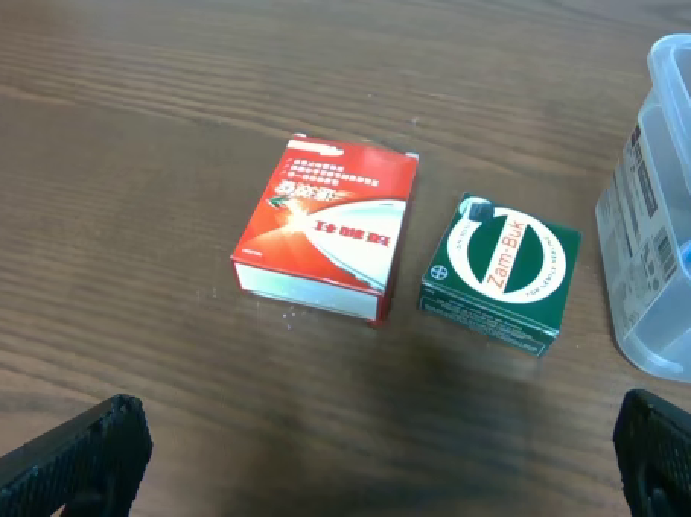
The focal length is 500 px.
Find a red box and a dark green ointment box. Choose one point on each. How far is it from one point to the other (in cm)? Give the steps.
Red box: at (314, 256), depth ~ 22.3 cm
Dark green ointment box: at (499, 268), depth ~ 22.7 cm
Difference in the image plane ~ 8.5 cm
Depth difference = 22.7 - 22.3 = 0.4 cm
Straight-line distance = sqrt(difference in the image plane**2 + depth difference**2) = sqrt(8.5**2 + 0.4**2) = 8.5 cm
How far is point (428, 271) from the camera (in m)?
0.227
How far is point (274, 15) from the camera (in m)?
0.404
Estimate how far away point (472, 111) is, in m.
0.339
